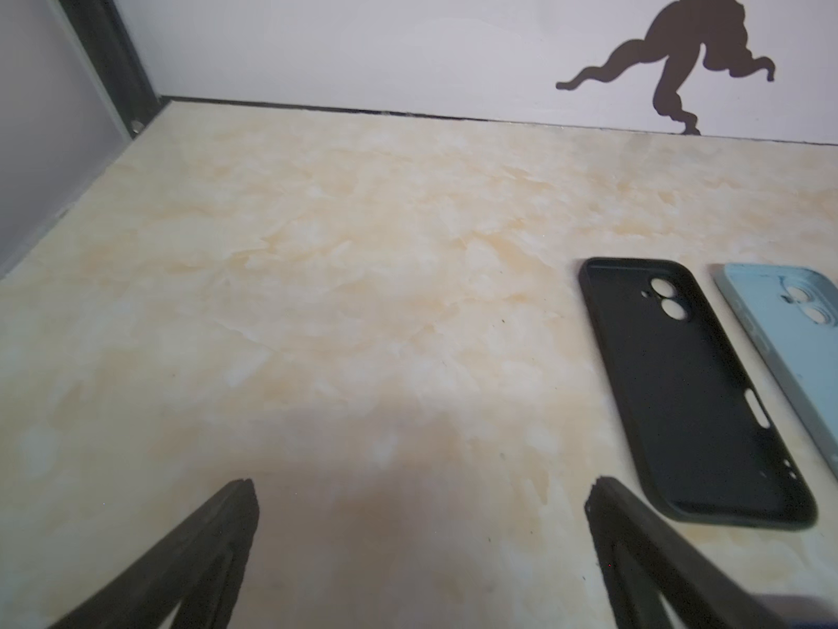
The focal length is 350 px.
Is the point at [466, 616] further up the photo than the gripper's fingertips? no
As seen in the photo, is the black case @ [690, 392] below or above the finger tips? above
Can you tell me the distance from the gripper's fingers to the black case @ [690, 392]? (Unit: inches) 7.1in
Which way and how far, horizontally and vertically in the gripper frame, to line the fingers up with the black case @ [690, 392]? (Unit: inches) 5.9in to the right, then 1.6in down
